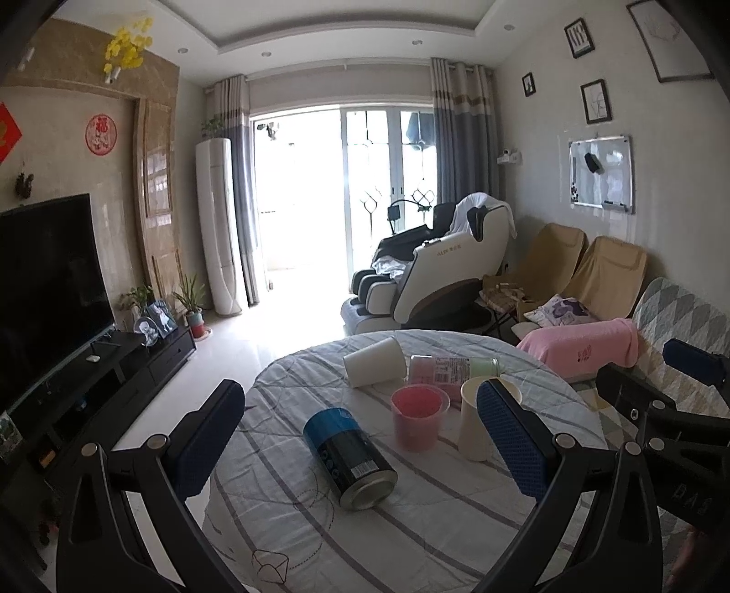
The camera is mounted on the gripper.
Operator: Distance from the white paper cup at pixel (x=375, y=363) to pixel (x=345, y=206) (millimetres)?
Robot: 2614 mm.
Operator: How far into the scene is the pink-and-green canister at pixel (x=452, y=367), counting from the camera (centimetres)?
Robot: 37.1 cm.
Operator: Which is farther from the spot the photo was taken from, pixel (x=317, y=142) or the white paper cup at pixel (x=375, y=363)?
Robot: Pixel (x=317, y=142).
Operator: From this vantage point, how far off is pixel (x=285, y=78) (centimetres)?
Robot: 218.9 cm.
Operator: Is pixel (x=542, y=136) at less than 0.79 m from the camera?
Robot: No.
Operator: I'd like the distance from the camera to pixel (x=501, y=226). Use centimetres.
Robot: 188.3 cm.
